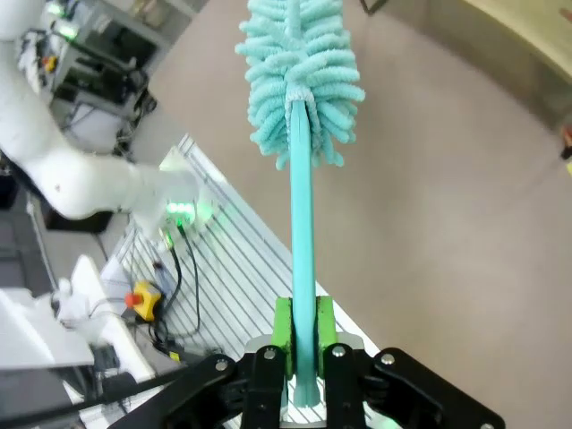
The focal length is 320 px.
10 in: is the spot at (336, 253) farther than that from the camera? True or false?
true

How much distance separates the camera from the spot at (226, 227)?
around 0.743 m

